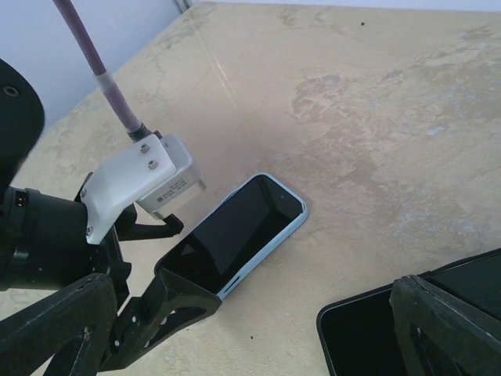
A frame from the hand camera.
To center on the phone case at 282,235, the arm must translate right.
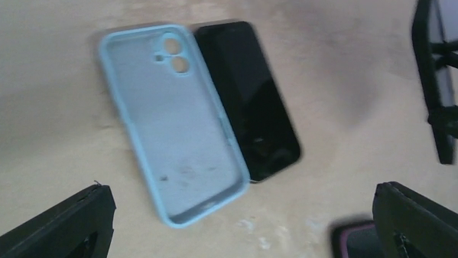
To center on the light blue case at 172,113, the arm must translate left.
